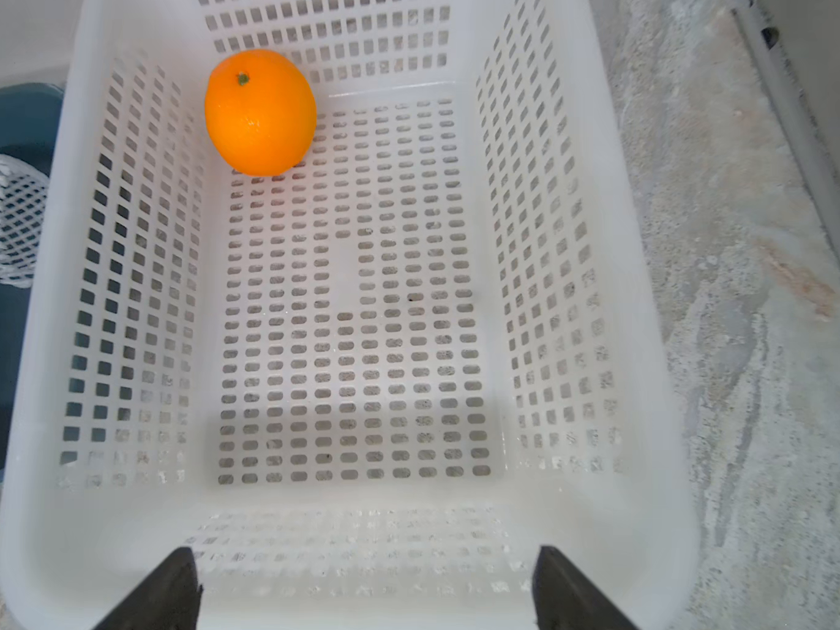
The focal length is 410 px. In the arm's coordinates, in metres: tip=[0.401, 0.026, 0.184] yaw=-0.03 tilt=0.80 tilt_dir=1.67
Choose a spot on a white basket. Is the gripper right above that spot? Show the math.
White basket: at (343, 378)
Going straight down, the gripper lands at: (393, 513)
Gap right in the picture ~ -0.033 m
Gap up in the picture ~ 0.075 m
Picture right, in the arm's axes = (cos(yaw), sin(yaw)) = (cos(-0.03), sin(-0.03)) = (1.000, -0.030)
Picture up, in the arm's axes = (-sin(yaw), cos(yaw)) = (0.030, 1.000)
Move = gap right * picture right + gap up * picture up = -0.033 * (1.000, -0.030) + 0.075 * (0.030, 1.000) = (-0.031, 0.076) m
Goal = tip + move = (0.401, 0.026) + (-0.031, 0.076) = (0.370, 0.102) m
Length of the move = sqrt((-0.031)**2 + 0.076**2) = 0.082 m
Lined up (within 0.02 m)? 0.082 >= 0.02, so no
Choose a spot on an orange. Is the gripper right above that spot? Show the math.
Orange: at (261, 105)
Going straight down, the gripper lands at: (393, 513)
Gap right in the picture ~ -0.079 m
Gap up in the picture ~ 0.227 m
Picture right, in the arm's axes = (cos(yaw), sin(yaw)) = (cos(-0.03), sin(-0.03)) = (1.000, -0.030)
Picture up, in the arm's axes = (-sin(yaw), cos(yaw)) = (0.030, 1.000)
Move = gap right * picture right + gap up * picture up = -0.079 * (1.000, -0.030) + 0.227 * (0.030, 1.000) = (-0.072, 0.229) m
Goal = tip + move = (0.401, 0.026) + (-0.072, 0.229) = (0.329, 0.255) m
Length of the move = sqrt((-0.072)**2 + 0.229**2) = 0.240 m
Lined up (within 0.02 m)? 0.240 >= 0.02, so no
